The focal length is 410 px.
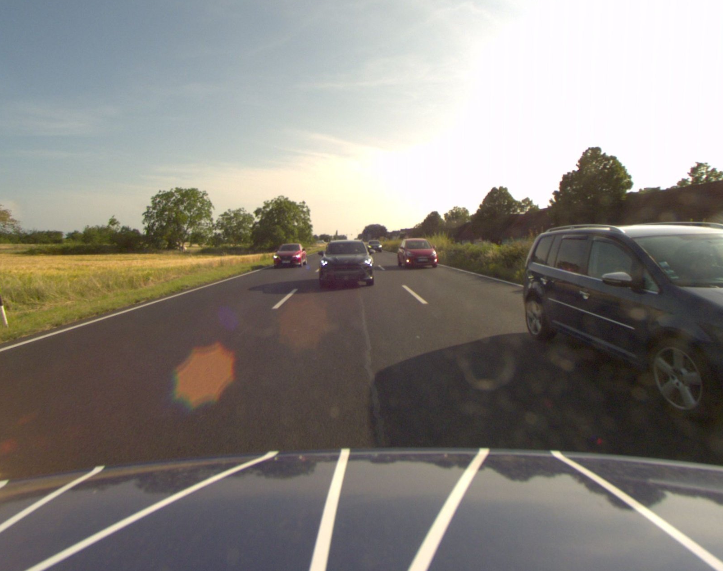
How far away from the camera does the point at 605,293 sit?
5086 mm

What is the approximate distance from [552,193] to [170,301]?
43520 mm

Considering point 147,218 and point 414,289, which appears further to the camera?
point 147,218

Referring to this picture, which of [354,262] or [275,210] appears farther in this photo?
[275,210]

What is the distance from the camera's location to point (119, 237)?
2450 inches

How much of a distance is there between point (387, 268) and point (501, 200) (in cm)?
5564

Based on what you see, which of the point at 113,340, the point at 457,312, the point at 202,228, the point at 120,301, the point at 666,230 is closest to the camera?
the point at 113,340

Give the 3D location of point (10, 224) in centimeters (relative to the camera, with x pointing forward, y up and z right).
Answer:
(6205, 973, -5558)

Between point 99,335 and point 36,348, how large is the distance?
1054 millimetres

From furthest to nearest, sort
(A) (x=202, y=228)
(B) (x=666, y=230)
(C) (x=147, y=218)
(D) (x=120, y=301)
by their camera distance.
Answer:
1. (A) (x=202, y=228)
2. (C) (x=147, y=218)
3. (B) (x=666, y=230)
4. (D) (x=120, y=301)

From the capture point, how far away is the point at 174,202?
200 ft

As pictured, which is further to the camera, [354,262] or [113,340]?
[354,262]

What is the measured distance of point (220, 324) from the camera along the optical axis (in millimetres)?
8577

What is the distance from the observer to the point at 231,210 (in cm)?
7354

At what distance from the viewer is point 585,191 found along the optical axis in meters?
41.4

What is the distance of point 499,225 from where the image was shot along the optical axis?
235 feet

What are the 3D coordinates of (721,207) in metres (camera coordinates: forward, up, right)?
(30.62, 5.81, 26.24)

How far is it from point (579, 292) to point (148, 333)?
7.37 metres

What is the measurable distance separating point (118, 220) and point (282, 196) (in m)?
32.5

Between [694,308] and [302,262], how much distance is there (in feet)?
73.9

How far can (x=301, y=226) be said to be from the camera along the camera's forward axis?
64032mm

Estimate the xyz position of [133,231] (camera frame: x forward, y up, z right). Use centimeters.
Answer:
(6453, 887, -3706)

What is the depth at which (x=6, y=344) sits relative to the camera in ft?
23.3
